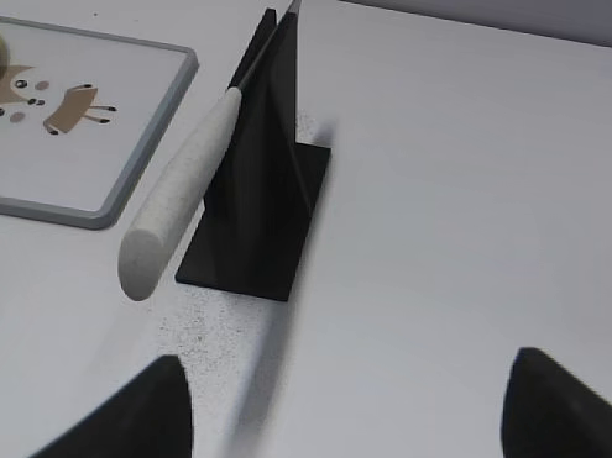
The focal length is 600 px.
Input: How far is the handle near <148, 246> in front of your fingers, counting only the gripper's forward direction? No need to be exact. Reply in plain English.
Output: To be level with the handle near <148, 246>, the gripper must still advance 0.13m.
